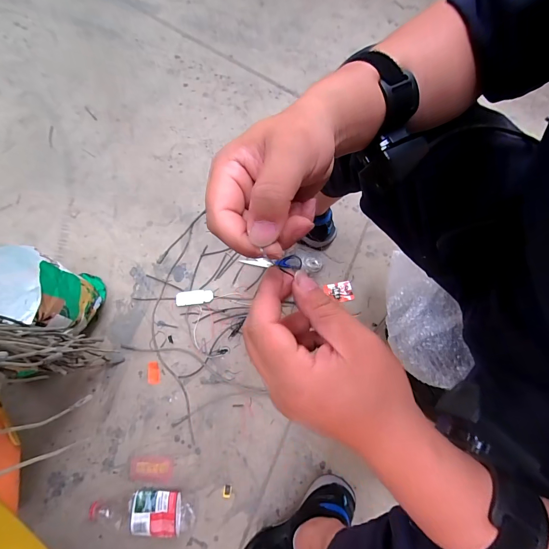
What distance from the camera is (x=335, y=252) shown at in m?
0.829

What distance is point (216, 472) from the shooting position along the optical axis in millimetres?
665

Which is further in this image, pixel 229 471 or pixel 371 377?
pixel 229 471

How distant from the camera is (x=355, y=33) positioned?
1109 millimetres

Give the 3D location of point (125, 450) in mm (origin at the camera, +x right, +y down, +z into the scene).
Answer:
(-325, 385, 680)

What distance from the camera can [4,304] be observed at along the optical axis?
70.8 cm

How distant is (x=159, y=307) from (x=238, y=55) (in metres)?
0.863

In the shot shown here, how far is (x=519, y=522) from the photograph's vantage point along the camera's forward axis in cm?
16.9

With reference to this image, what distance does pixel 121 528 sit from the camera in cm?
61.7

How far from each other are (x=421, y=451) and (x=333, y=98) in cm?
22.9

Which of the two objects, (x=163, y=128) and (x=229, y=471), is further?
(x=163, y=128)

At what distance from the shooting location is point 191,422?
0.695 meters

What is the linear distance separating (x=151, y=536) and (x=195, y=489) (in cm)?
10.6

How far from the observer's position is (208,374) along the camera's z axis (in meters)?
0.730

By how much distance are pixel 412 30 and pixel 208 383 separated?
0.704 meters

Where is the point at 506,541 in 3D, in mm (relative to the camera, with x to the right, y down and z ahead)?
(125, 144, 168)

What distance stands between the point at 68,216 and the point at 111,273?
0.734ft

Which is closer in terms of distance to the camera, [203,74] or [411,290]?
[411,290]

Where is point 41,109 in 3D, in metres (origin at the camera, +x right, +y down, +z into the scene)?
(-0.759, -0.539, 1.017)

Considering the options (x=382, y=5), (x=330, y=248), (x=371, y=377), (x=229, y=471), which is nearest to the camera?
(x=371, y=377)

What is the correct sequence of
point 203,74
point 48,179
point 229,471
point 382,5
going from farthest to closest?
point 382,5 → point 203,74 → point 48,179 → point 229,471

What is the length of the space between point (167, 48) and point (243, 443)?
4.079 feet

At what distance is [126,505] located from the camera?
2.107 ft
